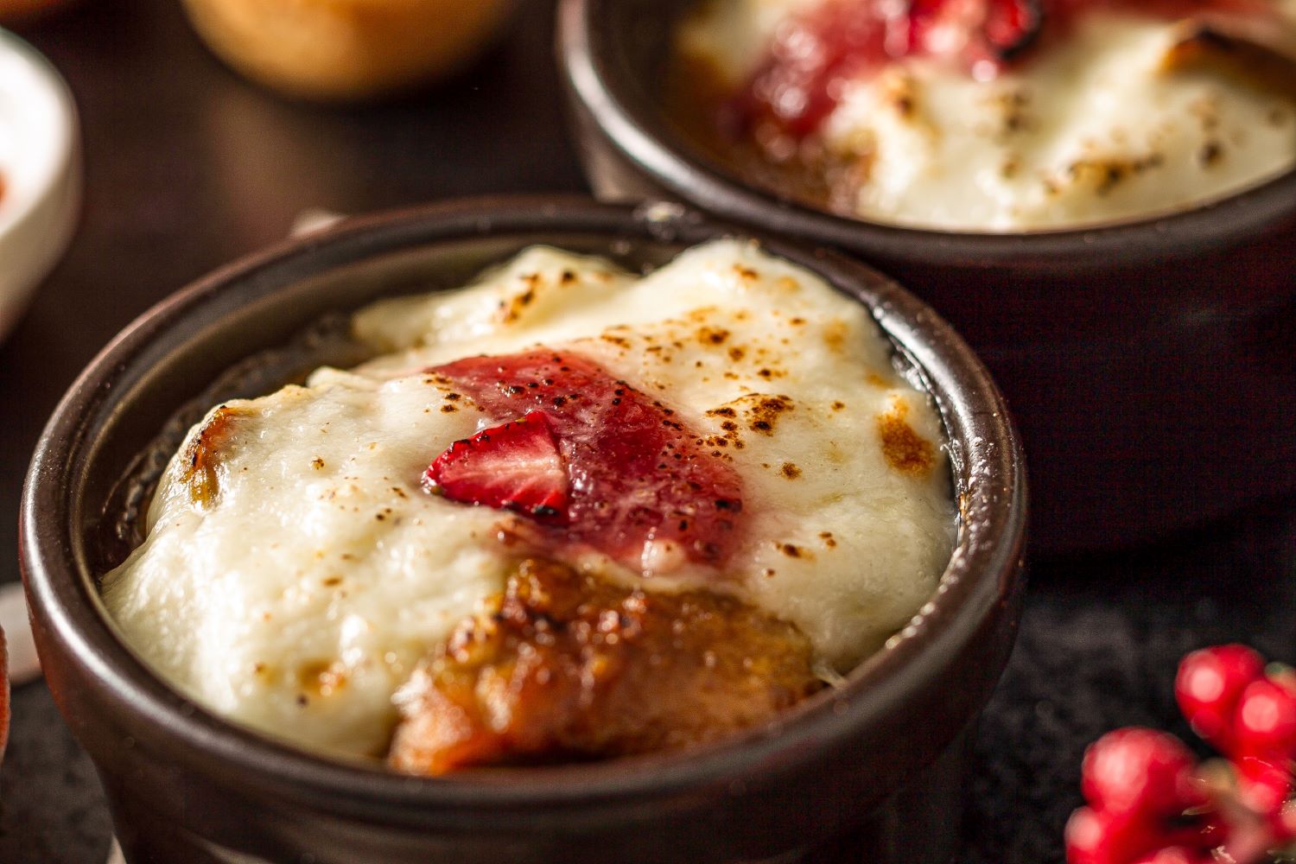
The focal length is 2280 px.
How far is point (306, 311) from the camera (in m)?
0.306
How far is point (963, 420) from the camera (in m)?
0.277
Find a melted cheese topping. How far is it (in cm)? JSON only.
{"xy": [402, 565], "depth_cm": 25.2}
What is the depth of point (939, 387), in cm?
28.4
